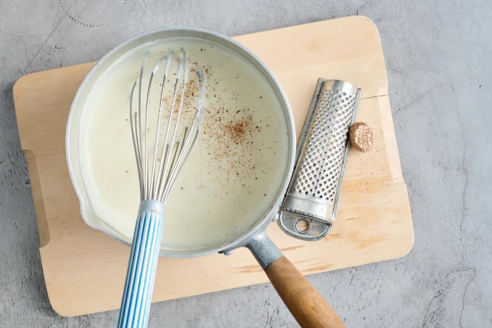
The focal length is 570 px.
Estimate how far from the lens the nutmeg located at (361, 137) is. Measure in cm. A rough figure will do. 47 cm
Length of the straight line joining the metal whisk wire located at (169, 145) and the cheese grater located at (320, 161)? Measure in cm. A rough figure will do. 12 cm
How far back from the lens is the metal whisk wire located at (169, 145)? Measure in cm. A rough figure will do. 44 cm
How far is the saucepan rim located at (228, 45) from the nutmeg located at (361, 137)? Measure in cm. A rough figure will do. 13 cm
